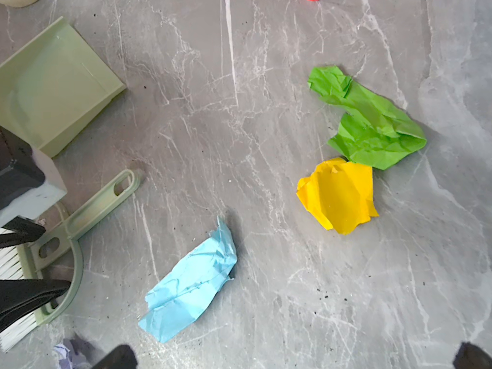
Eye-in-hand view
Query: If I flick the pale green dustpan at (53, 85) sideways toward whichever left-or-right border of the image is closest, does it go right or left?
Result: Left.
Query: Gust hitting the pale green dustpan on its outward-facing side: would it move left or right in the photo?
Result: Right.
